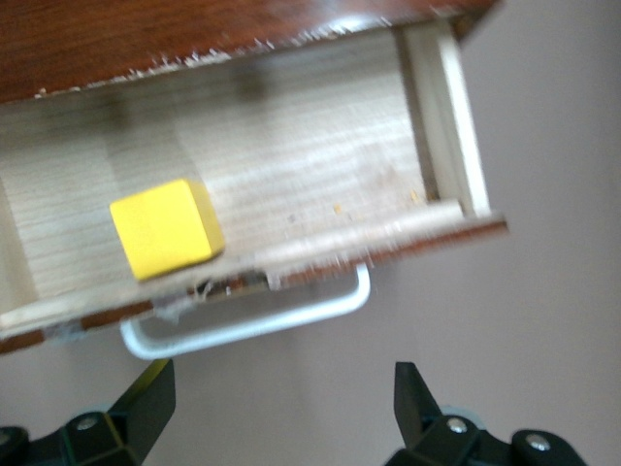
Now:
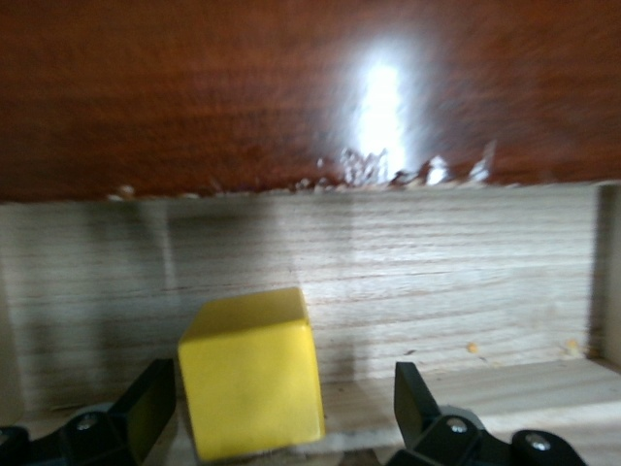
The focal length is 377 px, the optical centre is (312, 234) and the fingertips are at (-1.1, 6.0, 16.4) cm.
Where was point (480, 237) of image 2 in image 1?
[323, 127]
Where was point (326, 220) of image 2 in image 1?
[212, 135]
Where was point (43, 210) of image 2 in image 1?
[27, 160]
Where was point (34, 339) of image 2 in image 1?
[37, 248]
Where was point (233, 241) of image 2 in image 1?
[153, 160]
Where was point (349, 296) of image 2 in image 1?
[239, 185]
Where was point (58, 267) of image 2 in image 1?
[43, 197]
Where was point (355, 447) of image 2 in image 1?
[241, 266]
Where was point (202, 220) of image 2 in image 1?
[129, 150]
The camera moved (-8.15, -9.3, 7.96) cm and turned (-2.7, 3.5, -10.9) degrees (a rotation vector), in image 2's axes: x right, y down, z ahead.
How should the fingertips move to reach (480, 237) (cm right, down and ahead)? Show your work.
Match in image 1: (323, 127)
Lens distortion: small
Without the rotation = (323, 127) rotated by (2.7, -3.5, 10.9) degrees = (322, 110)
Shift in x = 322 - 480 = -158 px
Pixels from centre = 322 - 312 = 10 px
Depth = (focal length * move right - pixels from centre * move ahead) / shift = (377 * (-8.15) - 10 * 7.96) / (-158) = (-3072.55 - 79.6) / (-158) = -3152.15 / (-158) = 20.0 cm
Right of the camera = (x - centre x) * depth / focal length = (480 - 312) * 20.0 / 377 = 8.9 cm
Down from the camera = (y - centre y) * depth / focal length = (237 - 234) * 20.0 / 377 = 0.2 cm
Offset = (right, down, depth) - fingertips = (8.9, 0.2, 20.0) - (-1.1, 6.0, 16.4) = (10.0, -5.8, 3.6) cm
Between the fingers? no
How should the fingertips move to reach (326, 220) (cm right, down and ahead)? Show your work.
Match in image 1: (212, 135)
Lens distortion: small
Without the rotation = (212, 135) rotated by (2.7, -3.5, 10.9) degrees = (208, 94)
Shift in y = 94 - 220 = -126 px
Pixels from centre = 94 - 234 = -140 px
Depth = (focal length * move down - pixels from centre * move ahead) / shift = (377 * (-9.3) - (-140) * 7.96) / (-126) = (-3506.1 - (-1114.4)) / (-126) = -2391.7 / (-126) = 19.0 cm
Right of the camera = (x - centre x) * depth / focal length = (326 - 312) * 19.0 / 377 = 0.7 cm
Down from the camera = (y - centre y) * depth / focal length = (220 - 234) * 19.0 / 377 = -0.7 cm
Offset = (right, down, depth) - fingertips = (0.7, -0.7, 19.0) - (-1.1, 6.0, 16.4) = (1.8, -6.7, 2.6) cm
Between the fingers? no
